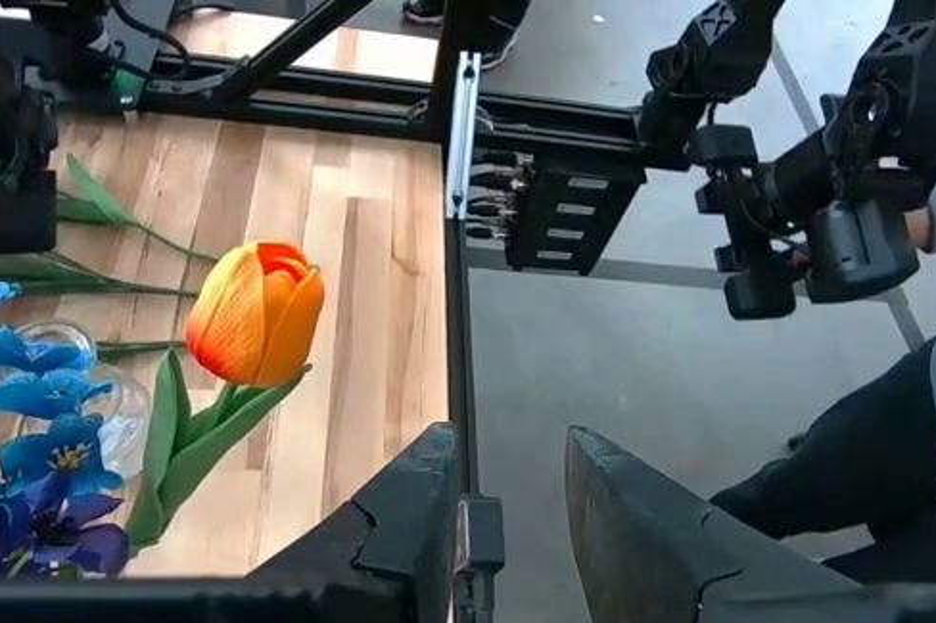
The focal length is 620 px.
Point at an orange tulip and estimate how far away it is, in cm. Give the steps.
Location: (252, 323)
Edges: (227, 380), (291, 245)
Apparent span = √((291 - 227)² + (380 - 245)²) = 149 px
Real span ≈ 4.2 cm
Distance from the camera = focal length × real span / apparent span = 620 × 4.2 / 149 = 17.5 cm
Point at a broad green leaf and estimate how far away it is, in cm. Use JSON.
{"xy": [171, 401], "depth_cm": 19.3}
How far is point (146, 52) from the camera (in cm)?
61.4
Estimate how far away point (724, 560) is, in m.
0.06
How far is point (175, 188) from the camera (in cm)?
57.3
